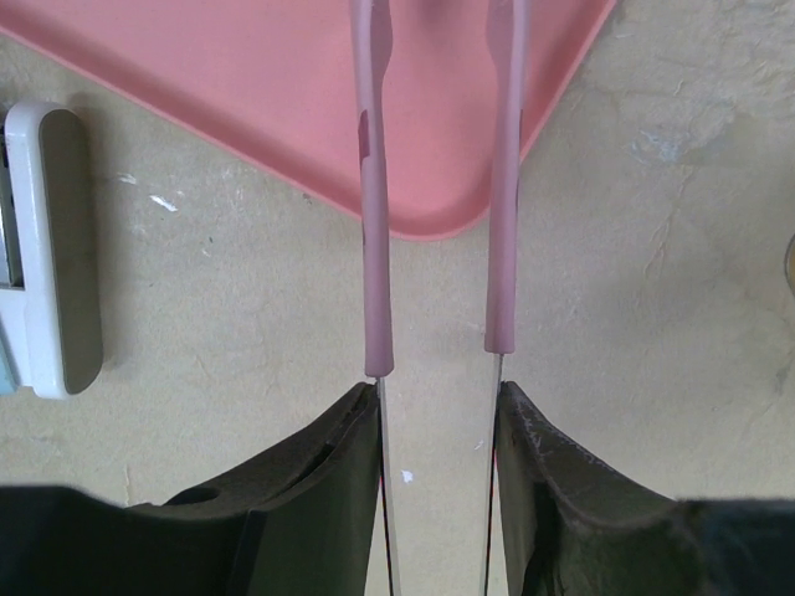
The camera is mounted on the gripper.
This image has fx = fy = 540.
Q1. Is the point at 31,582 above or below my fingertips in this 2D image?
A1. The point at 31,582 appears below the fingertips in the 2D image.

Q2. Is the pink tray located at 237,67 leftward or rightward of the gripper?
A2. That's left.

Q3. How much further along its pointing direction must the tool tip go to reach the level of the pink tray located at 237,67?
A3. I'd say 10.4 centimetres.

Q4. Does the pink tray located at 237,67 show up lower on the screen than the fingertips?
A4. No.

